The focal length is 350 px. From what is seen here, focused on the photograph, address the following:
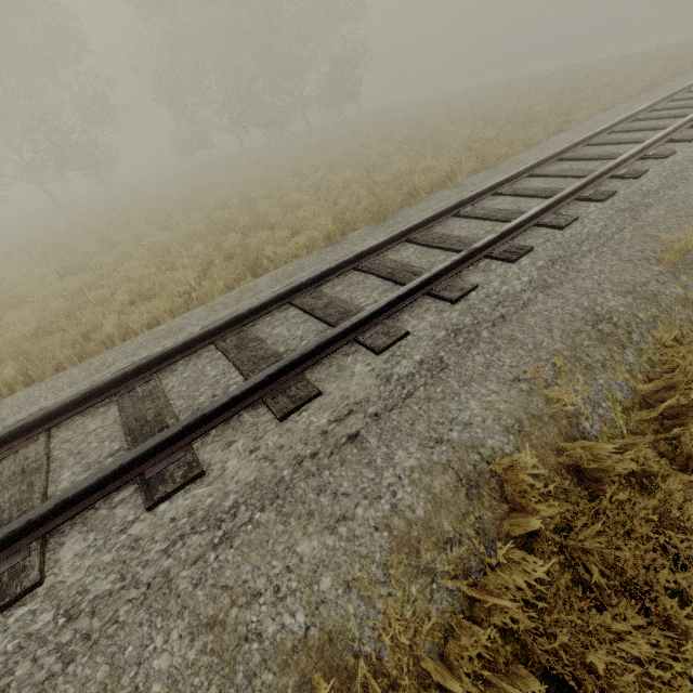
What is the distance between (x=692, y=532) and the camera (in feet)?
7.60

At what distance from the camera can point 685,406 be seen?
290 cm

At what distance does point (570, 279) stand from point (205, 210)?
13.1 meters

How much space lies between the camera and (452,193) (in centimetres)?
827

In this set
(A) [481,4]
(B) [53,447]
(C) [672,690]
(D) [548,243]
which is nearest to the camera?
(C) [672,690]

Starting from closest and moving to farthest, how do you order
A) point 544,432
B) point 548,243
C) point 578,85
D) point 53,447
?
point 544,432 < point 53,447 < point 548,243 < point 578,85

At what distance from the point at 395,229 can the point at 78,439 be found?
5847 mm

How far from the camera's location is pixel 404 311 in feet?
14.1

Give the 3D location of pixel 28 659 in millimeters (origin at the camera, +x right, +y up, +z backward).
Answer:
(-1985, -1958, -2164)

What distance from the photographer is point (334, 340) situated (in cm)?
387

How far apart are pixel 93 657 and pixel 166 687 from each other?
1.93 ft

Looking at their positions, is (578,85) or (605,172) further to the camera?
(578,85)

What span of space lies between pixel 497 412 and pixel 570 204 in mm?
4804

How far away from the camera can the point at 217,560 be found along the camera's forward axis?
97.8 inches

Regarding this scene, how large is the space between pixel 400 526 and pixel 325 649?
82 centimetres

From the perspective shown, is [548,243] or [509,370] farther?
[548,243]

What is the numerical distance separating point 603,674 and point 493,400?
5.86 feet

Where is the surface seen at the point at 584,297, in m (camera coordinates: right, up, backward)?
(2.74, 0.57, -4.00)

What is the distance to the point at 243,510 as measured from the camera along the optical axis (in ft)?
8.85

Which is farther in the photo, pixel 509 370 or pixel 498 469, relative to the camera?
pixel 509 370

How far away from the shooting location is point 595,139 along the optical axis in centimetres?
851

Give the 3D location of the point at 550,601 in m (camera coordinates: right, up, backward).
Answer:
(1.25, -1.56, -2.12)

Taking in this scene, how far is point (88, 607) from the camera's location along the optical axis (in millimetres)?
2318
